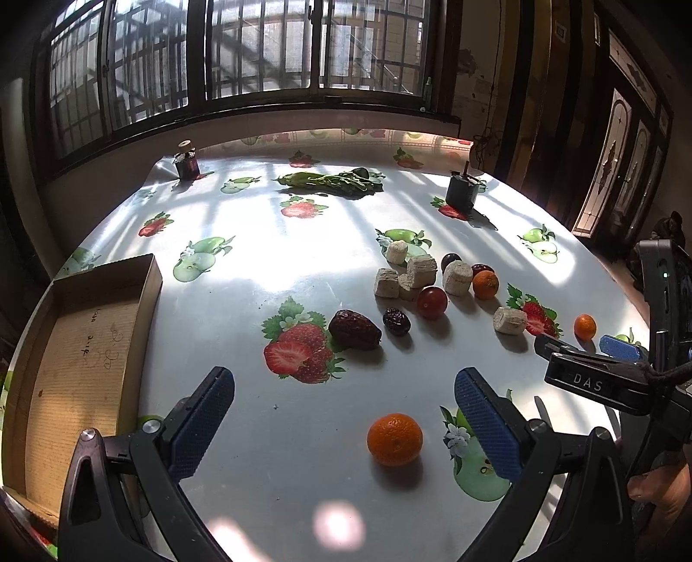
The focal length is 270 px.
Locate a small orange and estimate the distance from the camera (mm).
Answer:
(395, 439), 139 mm

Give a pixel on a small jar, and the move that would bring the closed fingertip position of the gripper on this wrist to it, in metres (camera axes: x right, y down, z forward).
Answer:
[187, 160], offset (-0.380, -0.350, 0.373)

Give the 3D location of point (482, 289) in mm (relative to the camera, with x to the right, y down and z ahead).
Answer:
(148, -2, 260)

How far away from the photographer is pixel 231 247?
319mm

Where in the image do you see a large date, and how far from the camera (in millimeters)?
(355, 329), 211 millimeters

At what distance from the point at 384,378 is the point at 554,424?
16.8 centimetres

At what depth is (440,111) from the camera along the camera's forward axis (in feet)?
3.58

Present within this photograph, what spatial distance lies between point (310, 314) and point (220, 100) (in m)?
1.39

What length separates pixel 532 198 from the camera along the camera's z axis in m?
1.11

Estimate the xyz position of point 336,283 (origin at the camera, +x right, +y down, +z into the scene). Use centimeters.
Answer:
(-0.8, -0.8, 27.8)

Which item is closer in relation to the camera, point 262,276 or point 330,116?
point 262,276

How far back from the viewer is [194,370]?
193mm

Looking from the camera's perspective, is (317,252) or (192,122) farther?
(192,122)

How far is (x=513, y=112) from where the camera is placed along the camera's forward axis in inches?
37.42

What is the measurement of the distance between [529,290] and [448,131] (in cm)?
126.4

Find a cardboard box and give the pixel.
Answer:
[78, 346]

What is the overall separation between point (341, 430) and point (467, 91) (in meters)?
1.59

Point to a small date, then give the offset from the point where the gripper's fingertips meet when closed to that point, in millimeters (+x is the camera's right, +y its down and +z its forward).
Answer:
[396, 320], offset (45, -9, 96)

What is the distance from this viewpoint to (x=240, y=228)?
353mm

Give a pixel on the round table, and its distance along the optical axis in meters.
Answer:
(303, 268), 0.293 meters

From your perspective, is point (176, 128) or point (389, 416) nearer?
point (389, 416)

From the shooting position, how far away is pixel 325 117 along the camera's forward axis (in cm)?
105.6

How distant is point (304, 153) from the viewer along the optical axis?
1.962 feet
